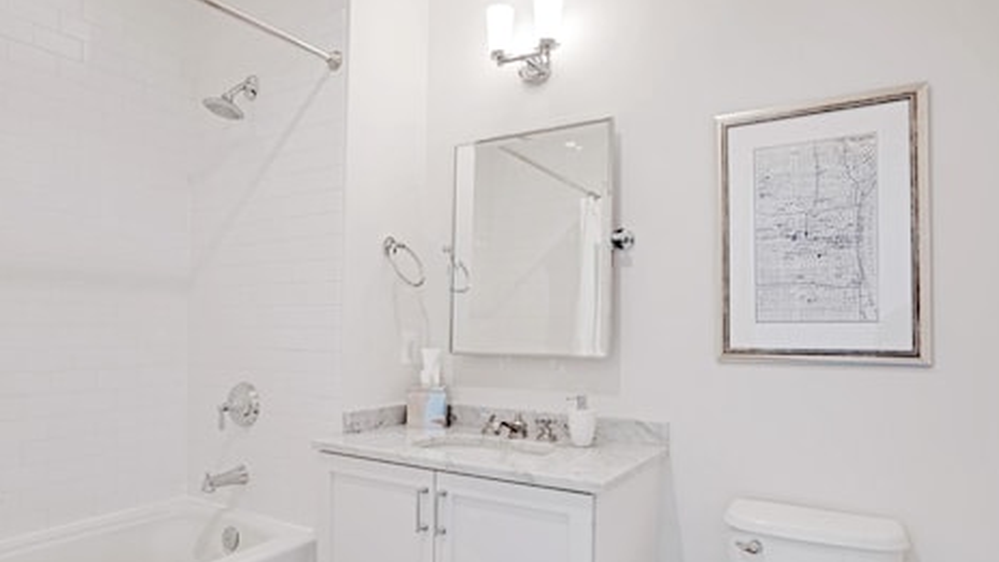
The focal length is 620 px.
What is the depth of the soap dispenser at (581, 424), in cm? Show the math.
Edges: (581, 394), (581, 447)
Real size ≈ 16.7 cm
Apparent size = 447 − 394 = 53 px
Distance = focal length × real size / apparent size = 620 × 16.7 / 53 = 195.4 cm
